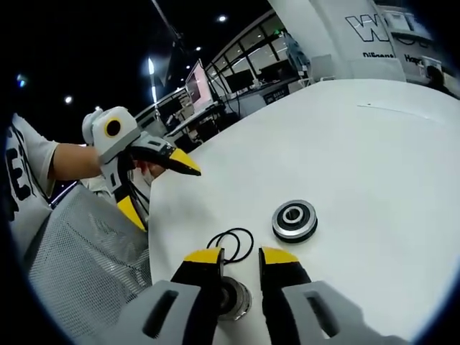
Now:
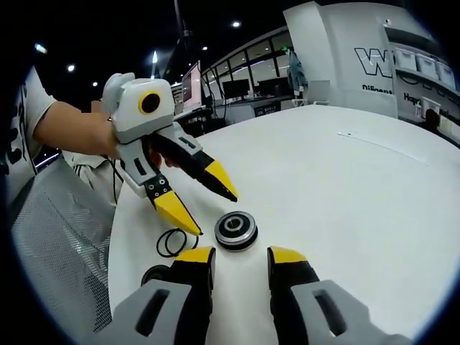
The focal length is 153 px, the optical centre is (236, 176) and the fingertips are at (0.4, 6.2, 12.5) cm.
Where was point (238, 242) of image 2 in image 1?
[300, 234]
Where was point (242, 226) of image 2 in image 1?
[302, 216]
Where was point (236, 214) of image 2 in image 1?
[293, 204]
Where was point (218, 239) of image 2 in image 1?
[277, 234]
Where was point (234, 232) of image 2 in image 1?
[295, 224]
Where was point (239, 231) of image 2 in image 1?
[300, 222]
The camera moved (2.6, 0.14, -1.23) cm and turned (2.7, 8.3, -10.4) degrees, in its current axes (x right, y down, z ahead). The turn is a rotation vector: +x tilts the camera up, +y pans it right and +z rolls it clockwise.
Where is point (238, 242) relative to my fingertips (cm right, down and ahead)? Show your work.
In image 1: (300, 234)
Lens distortion: too large to triangulate
Depth by eye: about 13.1 cm
Right of the camera: about 0.2 cm
Down from the camera: about 6.0 cm
From the fingertips = (right, down, depth) - fingertips = (0.2, 6.0, 13.1) - (0.4, 6.2, 12.5) = (-0.2, -0.2, 0.6) cm
Would closing now pinch that exact spot? maybe
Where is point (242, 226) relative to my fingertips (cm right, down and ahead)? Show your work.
In image 1: (302, 216)
Lens distortion: too large to triangulate
Depth by eye: about 14.1 cm
Right of the camera: about 0.6 cm
Down from the camera: about 4.8 cm
From the fingertips = (right, down, depth) - fingertips = (0.6, 4.8, 14.1) - (0.4, 6.2, 12.5) = (0.2, -1.4, 1.6) cm
Would closing now pinch that exact spot? no
